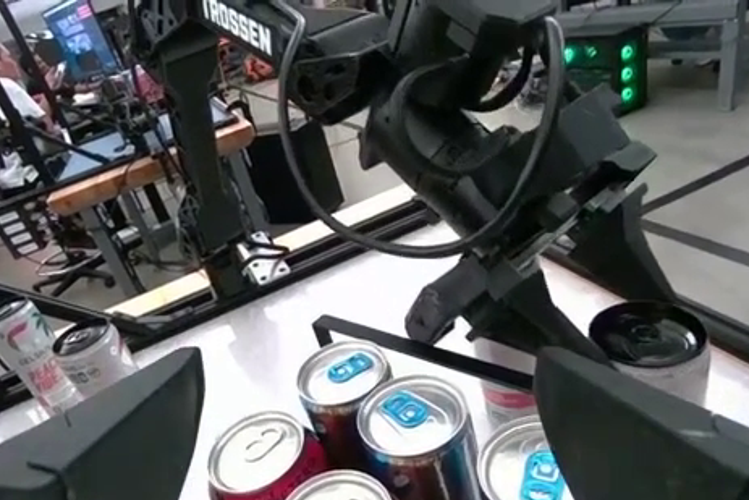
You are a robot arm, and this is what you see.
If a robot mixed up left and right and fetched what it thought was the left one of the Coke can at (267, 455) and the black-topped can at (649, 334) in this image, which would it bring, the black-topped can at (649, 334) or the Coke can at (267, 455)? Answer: The black-topped can.
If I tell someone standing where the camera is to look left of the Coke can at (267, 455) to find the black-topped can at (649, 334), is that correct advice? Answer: No.
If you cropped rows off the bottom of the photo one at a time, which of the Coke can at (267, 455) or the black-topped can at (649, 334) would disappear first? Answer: The Coke can.
